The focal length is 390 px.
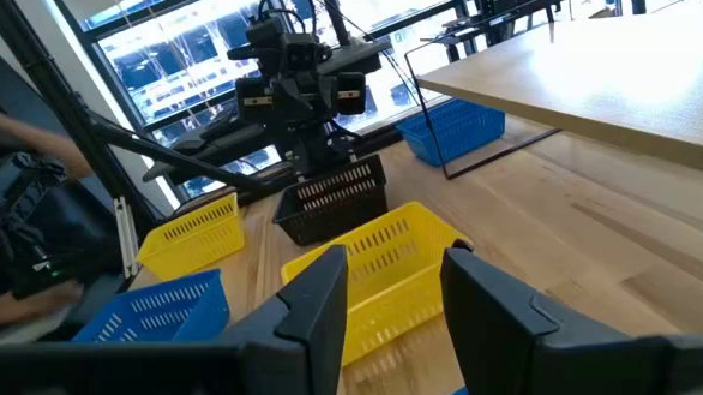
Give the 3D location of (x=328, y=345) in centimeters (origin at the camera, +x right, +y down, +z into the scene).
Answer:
(-0.4, 2.7, 7.2)

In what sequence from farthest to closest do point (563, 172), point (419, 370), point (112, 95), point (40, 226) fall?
point (112, 95) → point (40, 226) → point (563, 172) → point (419, 370)

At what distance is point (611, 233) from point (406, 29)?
217.4 cm

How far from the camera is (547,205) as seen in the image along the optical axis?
0.41 meters

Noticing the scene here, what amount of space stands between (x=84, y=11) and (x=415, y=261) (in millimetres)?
2334

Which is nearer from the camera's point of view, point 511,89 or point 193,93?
point 511,89

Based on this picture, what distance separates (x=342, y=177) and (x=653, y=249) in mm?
390

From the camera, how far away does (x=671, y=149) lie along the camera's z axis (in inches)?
6.71

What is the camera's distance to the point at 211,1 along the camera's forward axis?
80.93 inches

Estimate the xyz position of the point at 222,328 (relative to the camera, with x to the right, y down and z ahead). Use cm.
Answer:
(-13.9, 14.1, 42.1)

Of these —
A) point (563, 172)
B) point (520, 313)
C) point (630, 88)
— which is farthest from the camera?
point (563, 172)

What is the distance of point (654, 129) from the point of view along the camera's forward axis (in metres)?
0.18

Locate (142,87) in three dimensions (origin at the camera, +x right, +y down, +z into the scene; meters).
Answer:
(-1.146, -0.605, 2.128)

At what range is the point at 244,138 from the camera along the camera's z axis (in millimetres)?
1106

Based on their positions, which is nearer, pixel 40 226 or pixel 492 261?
pixel 492 261

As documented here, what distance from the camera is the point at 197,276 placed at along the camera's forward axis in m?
0.43

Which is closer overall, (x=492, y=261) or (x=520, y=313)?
(x=520, y=313)

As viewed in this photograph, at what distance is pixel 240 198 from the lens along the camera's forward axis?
0.77 m

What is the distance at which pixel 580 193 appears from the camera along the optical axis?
405mm

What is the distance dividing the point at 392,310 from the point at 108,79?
7.626 feet

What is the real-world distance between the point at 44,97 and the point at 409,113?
0.67 meters

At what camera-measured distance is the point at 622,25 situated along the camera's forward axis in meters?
0.36

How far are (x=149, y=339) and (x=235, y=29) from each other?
2.01 m
